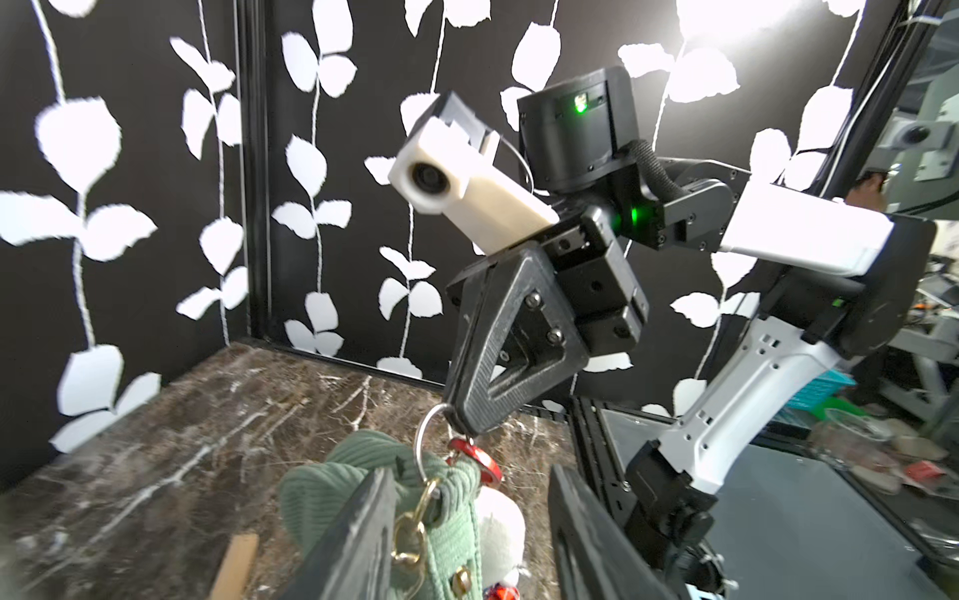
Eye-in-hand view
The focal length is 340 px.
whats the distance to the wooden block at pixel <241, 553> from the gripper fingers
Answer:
Roughly 0.422 meters.
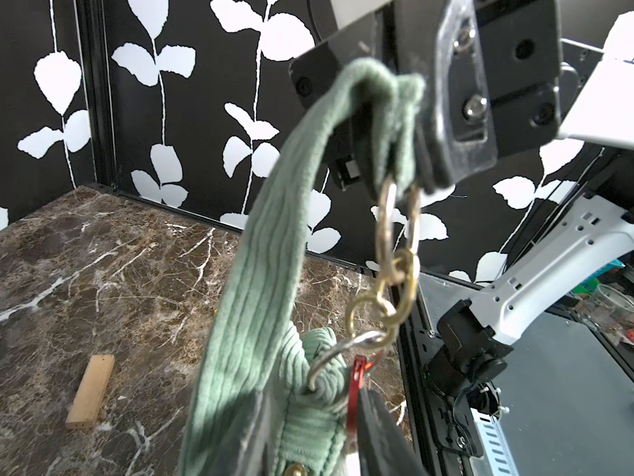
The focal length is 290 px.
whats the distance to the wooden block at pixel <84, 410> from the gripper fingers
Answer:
Roughly 0.357 meters.
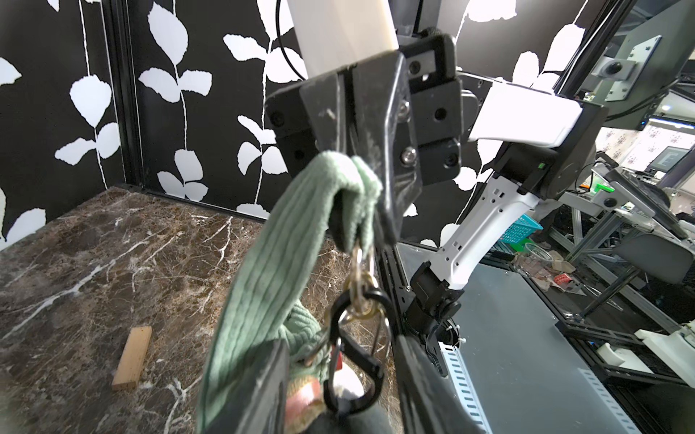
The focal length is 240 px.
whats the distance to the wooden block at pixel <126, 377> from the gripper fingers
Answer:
Roughly 0.387 meters.
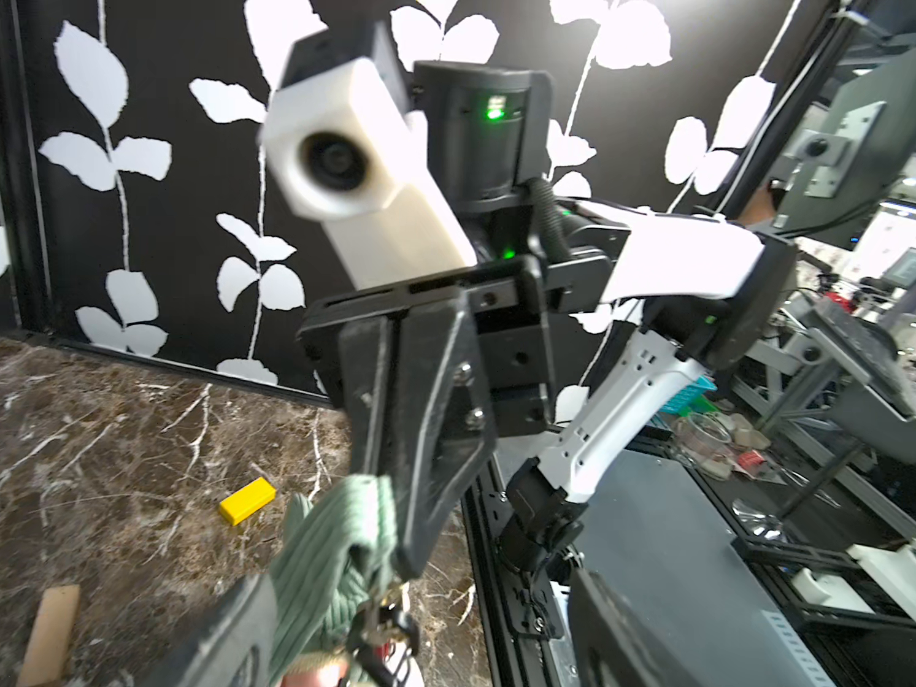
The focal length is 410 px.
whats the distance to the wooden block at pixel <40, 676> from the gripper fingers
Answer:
Roughly 0.418 meters.
